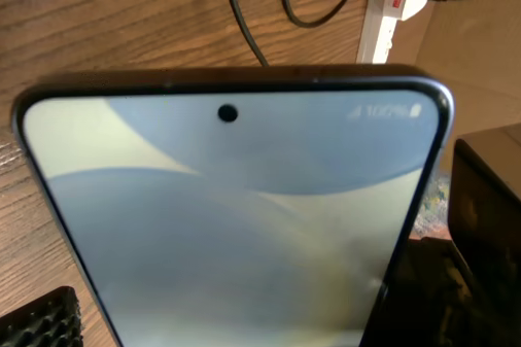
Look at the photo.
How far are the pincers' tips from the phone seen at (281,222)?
0.040m in a straight line.
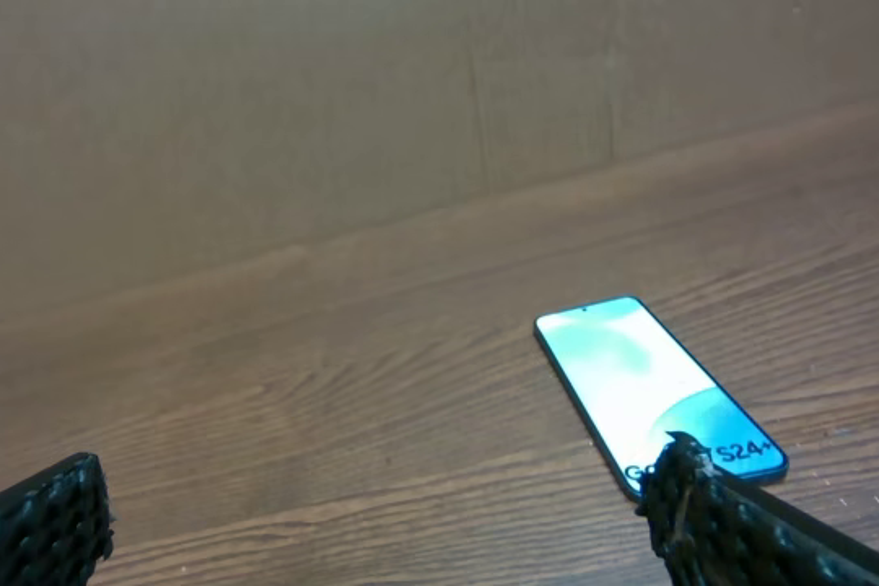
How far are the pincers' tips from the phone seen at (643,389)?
0.261m in a straight line.
